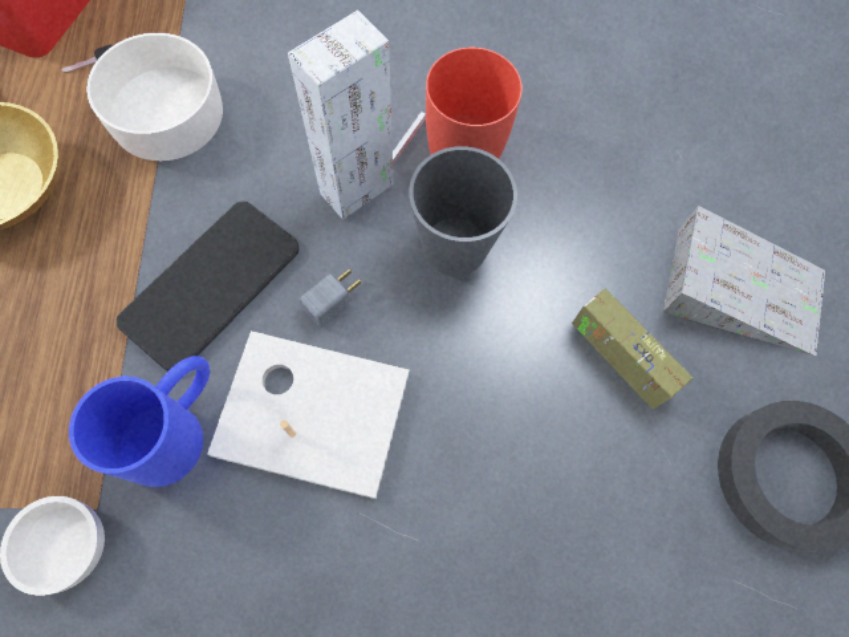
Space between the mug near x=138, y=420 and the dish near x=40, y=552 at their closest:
3 cm
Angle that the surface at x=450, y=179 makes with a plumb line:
8°
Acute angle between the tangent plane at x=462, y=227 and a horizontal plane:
1°
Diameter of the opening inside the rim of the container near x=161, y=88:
10 cm
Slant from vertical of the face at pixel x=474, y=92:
4°
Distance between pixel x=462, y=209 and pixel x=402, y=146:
9 cm
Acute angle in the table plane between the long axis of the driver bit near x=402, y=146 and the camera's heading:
27°
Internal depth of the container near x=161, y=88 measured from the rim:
4 cm
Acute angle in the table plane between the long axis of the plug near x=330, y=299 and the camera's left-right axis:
43°
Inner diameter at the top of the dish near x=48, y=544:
6 cm
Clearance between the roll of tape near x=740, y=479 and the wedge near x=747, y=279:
5 cm
